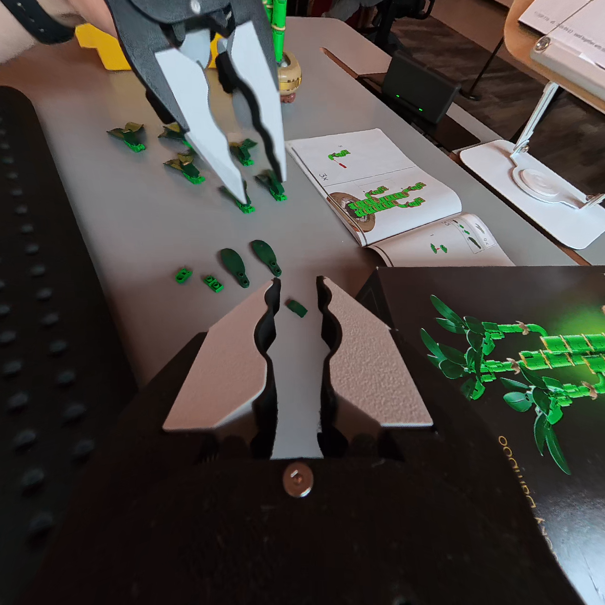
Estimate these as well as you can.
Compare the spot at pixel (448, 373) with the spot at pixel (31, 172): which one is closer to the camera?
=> the spot at pixel (448, 373)
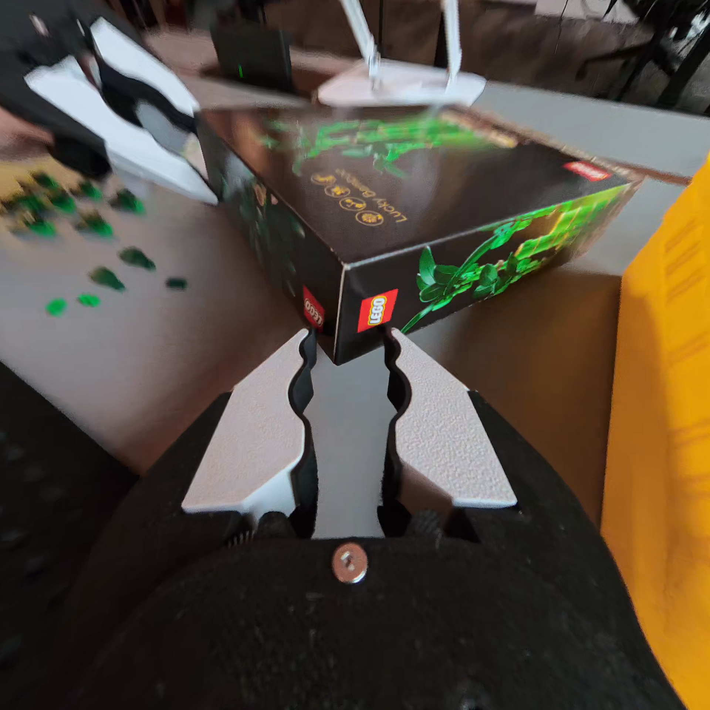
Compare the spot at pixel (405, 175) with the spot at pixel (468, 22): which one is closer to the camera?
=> the spot at pixel (405, 175)
